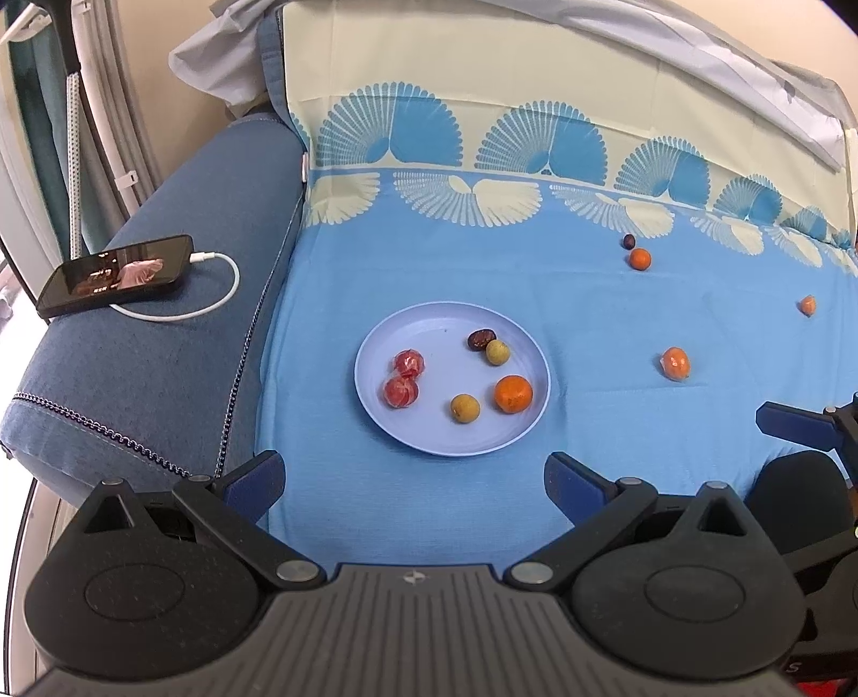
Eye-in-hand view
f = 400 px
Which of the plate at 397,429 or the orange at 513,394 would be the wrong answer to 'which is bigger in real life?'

The orange

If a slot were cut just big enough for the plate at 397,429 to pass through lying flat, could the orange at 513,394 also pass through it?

Yes

